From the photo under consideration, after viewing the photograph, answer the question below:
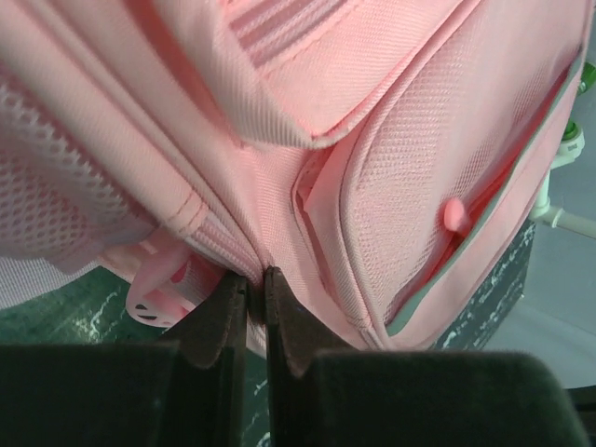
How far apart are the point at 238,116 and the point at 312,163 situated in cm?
4.4

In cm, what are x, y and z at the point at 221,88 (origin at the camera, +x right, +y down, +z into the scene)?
(-1.9, -3.4, 10.0)

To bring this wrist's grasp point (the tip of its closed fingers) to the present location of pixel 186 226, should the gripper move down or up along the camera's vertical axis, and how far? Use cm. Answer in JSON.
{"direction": "up", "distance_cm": 1.8}

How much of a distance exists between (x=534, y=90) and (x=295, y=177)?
169 millimetres

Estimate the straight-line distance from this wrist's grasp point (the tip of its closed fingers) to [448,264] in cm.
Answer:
10.3

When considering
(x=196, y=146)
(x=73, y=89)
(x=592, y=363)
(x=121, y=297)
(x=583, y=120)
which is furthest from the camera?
(x=592, y=363)

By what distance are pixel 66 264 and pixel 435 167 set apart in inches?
5.76

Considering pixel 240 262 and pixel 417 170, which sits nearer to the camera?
pixel 240 262

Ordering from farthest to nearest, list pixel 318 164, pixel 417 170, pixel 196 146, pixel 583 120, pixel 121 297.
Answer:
pixel 583 120, pixel 121 297, pixel 417 170, pixel 318 164, pixel 196 146

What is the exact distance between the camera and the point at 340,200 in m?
0.140

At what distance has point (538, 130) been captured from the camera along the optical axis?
0.773 ft

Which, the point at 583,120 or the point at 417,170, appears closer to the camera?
the point at 417,170

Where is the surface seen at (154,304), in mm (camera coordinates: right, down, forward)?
(-51, 29, 138)

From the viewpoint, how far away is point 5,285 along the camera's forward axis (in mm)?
163

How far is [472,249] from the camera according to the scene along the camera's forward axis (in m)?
0.214

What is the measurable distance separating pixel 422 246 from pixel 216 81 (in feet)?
0.409

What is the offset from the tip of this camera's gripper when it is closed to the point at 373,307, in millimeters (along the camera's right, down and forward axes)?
(46, 14, 14)

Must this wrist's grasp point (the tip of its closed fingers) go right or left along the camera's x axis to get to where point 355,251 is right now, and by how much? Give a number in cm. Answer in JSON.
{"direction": "right", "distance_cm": 3.7}

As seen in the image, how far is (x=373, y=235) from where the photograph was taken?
0.156m

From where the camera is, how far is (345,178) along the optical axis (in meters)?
0.141

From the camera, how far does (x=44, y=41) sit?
8.0 centimetres

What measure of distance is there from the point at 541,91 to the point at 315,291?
0.184 meters

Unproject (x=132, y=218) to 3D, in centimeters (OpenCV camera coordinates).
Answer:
(-4.6, -0.1, 10.9)

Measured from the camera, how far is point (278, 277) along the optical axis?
126 millimetres

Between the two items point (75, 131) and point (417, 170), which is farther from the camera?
point (417, 170)

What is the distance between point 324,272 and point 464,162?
0.093m

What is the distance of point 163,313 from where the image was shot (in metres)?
0.140
